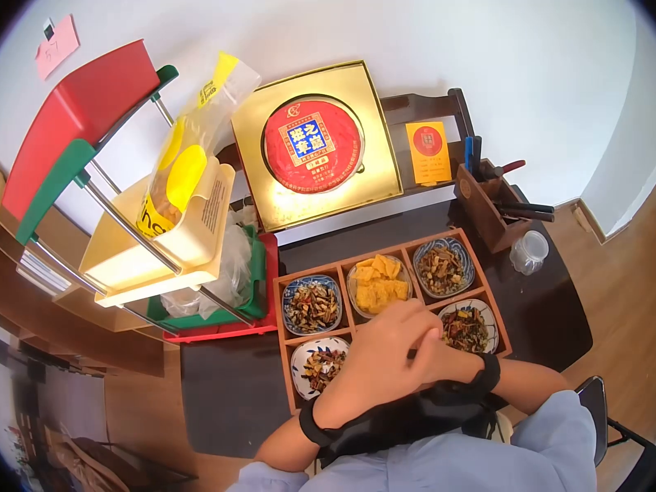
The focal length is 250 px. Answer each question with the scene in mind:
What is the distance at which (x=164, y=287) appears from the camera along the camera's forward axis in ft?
0.843

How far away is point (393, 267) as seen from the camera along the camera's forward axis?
0.372 metres

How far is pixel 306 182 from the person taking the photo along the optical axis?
0.455 m

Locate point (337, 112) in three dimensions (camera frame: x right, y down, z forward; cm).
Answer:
(1.7, -24.6, 42.0)

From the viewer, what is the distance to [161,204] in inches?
9.33

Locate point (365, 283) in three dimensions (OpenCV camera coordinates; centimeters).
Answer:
(5.3, 5.4, 35.8)

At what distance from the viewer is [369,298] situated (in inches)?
13.71

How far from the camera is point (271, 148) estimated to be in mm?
433

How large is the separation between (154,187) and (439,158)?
520 millimetres

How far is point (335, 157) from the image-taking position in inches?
17.33

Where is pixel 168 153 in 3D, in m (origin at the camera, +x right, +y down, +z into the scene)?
(-0.176, -0.102, 0.225)

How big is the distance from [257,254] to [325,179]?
182mm

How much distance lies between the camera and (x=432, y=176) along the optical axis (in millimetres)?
499

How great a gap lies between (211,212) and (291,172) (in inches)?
8.18

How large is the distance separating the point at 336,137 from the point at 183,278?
0.343 meters

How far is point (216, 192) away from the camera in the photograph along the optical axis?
0.998 feet

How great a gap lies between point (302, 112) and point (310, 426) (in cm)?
47.1
